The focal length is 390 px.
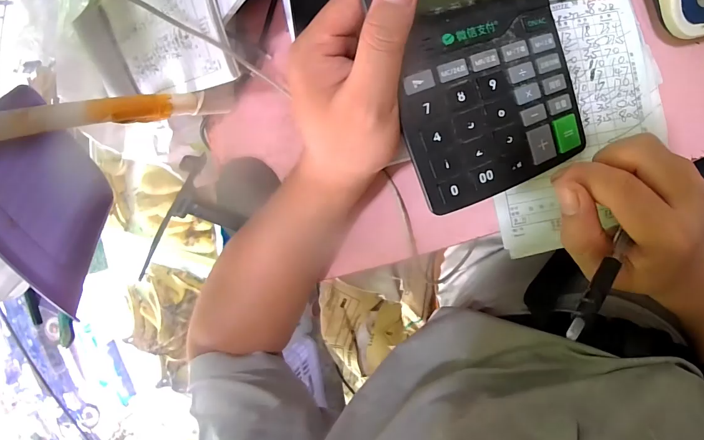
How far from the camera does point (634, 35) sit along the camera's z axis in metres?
0.187

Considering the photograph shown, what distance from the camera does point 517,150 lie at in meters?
0.219

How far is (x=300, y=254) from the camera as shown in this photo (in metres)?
0.285

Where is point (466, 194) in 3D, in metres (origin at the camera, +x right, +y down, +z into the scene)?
(0.069, -0.015, 0.225)

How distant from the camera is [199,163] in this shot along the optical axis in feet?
1.054

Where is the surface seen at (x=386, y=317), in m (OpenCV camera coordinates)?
(0.072, 0.224, 0.867)

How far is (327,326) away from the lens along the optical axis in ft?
2.920

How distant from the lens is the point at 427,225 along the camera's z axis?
306mm

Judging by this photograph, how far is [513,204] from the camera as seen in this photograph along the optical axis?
261 millimetres

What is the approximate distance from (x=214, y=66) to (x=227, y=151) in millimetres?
115

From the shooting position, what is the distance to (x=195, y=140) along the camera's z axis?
1.263 ft

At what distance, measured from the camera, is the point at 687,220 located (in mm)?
147

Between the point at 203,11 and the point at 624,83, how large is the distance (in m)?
0.314

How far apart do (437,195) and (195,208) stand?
21.4 centimetres

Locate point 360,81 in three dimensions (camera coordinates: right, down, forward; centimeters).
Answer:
(0.3, -6.9, 18.5)
